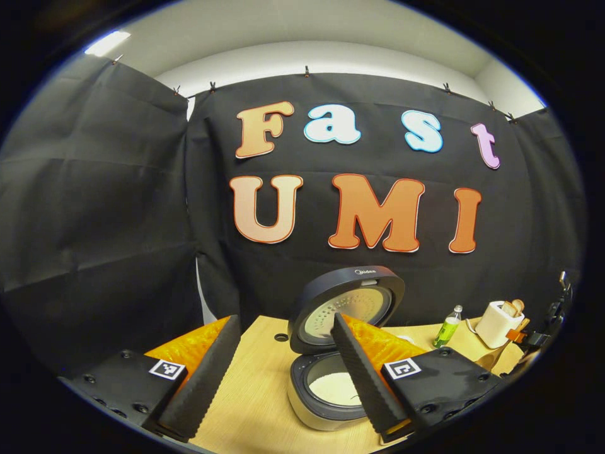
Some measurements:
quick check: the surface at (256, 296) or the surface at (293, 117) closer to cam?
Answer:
The surface at (293, 117).
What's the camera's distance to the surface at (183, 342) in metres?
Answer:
0.09 m.
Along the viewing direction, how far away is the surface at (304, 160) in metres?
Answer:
0.78 m.
